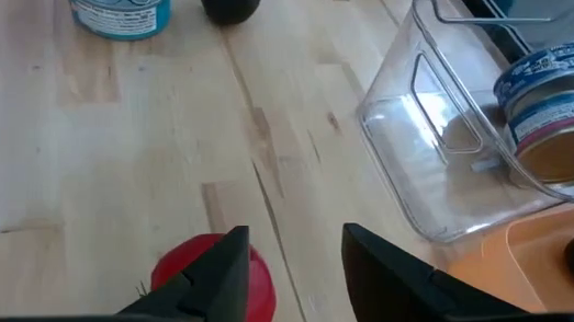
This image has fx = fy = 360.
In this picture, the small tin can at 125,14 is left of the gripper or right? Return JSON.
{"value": "left"}
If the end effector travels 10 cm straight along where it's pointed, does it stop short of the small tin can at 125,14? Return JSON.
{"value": true}
